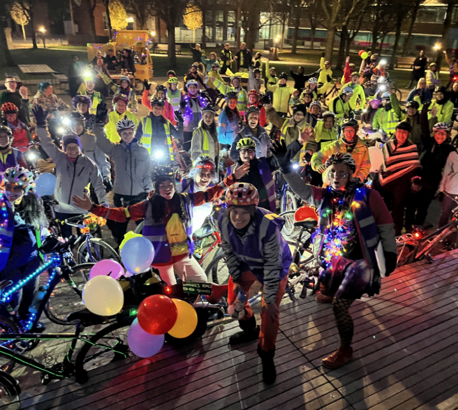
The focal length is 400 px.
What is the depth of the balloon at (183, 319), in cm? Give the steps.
Opposite edges: (179, 299), (179, 338)
Real size ≈ 36.8 cm
Apparent size = 338 − 299 = 39 px
Depth = focal length × real size / apparent size = 400 × 36.8 / 39 = 377.4 cm
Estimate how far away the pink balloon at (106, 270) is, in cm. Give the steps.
Opposite edges: (89, 272), (124, 272)
Real size ≈ 36.5 cm
Apparent size = 124 − 89 = 35 px
Depth = focal length × real size / apparent size = 400 × 36.5 / 35 = 417.1 cm
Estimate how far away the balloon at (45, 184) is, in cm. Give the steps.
Opposite edges: (45, 172), (45, 195)
Real size ≈ 29.8 cm
Apparent size = 195 − 172 = 23 px
Depth = focal length × real size / apparent size = 400 × 29.8 / 23 = 518.3 cm
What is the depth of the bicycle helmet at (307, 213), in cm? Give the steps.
Opposite edges: (294, 215), (317, 215)
Real size ≈ 29.6 cm
Apparent size = 317 − 294 = 23 px
Depth = focal length × real size / apparent size = 400 × 29.6 / 23 = 514.8 cm
